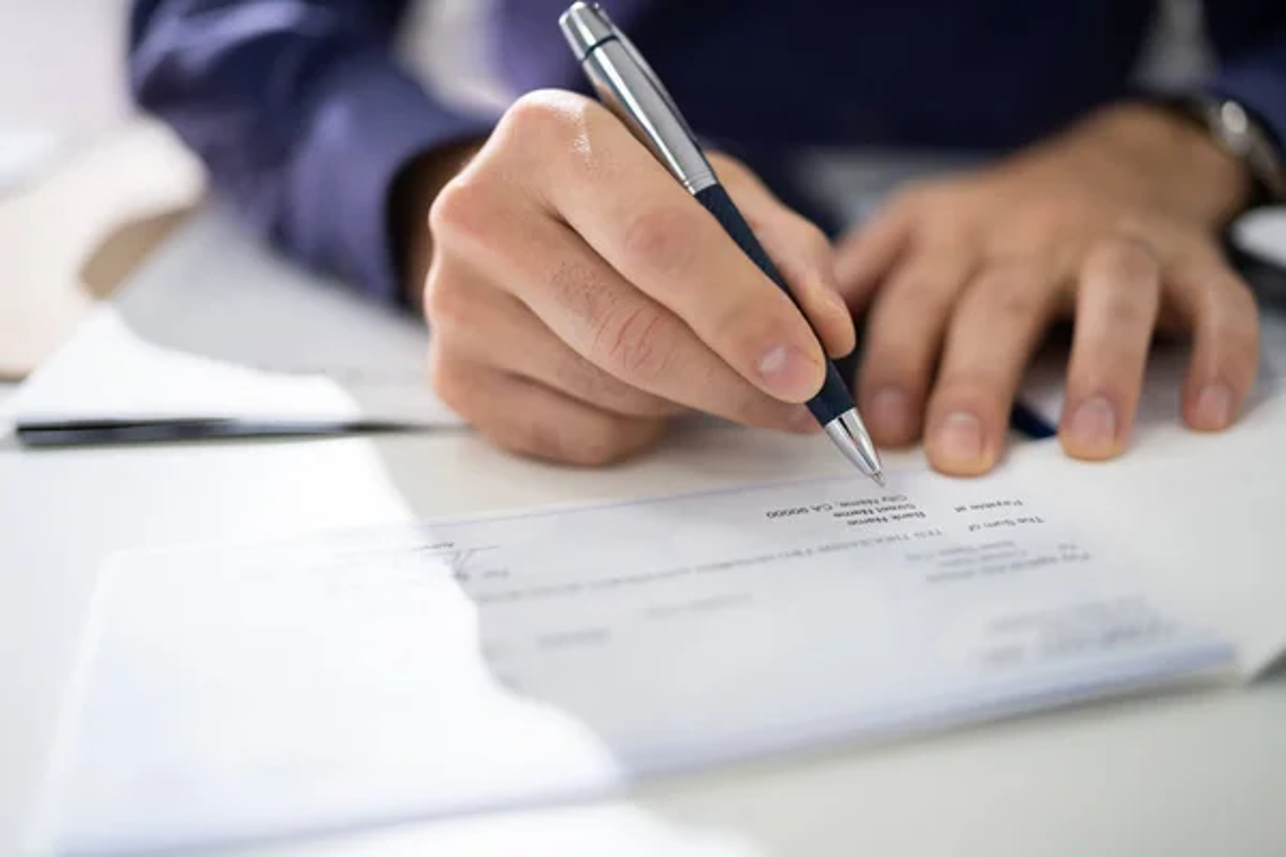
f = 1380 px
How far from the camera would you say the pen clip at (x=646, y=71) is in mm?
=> about 326 mm
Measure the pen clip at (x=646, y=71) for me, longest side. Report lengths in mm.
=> about 39 mm
